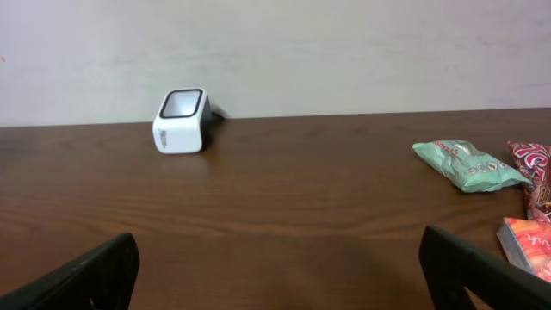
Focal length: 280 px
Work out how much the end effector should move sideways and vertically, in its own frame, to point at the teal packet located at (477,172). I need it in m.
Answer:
right: 0.250 metres, down: 0.091 metres
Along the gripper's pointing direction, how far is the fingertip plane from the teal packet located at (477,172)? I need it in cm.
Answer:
23.0 centimetres
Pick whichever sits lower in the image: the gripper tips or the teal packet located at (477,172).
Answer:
the gripper tips
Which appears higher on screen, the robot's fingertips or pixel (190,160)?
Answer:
pixel (190,160)
